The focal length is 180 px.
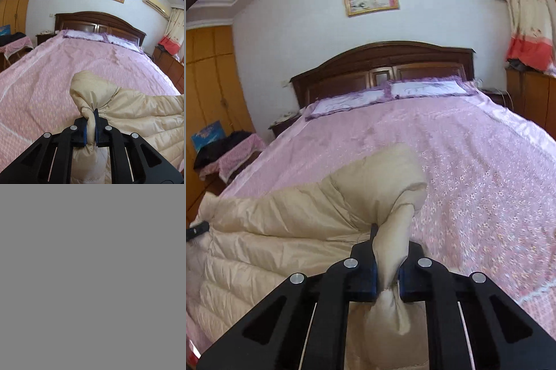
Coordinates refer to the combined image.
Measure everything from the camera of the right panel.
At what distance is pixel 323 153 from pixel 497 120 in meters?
0.79

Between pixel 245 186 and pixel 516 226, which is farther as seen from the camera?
pixel 245 186

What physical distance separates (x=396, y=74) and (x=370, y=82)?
0.29 metres

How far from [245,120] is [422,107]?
91.43 inches

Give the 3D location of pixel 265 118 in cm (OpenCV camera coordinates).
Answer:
(-147.3, -91.1, 198.5)

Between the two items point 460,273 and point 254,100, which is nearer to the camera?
point 460,273

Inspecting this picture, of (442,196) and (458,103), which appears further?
(458,103)

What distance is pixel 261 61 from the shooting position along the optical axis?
4.990 ft

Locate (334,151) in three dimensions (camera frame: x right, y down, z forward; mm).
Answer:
(-139, -128, 651)

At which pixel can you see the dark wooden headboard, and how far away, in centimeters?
(387, 68), 151.9 centimeters

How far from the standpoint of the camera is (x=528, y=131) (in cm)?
48.0

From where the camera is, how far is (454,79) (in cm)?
140.0

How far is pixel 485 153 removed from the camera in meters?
0.41

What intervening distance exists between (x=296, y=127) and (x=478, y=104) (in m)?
1.31

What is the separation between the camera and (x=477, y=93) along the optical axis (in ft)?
3.68

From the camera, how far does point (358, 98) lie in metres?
1.41

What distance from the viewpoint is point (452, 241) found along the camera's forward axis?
234 millimetres

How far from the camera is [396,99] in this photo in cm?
122.1

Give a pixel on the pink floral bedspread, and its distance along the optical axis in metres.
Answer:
[501, 176], 0.320 metres
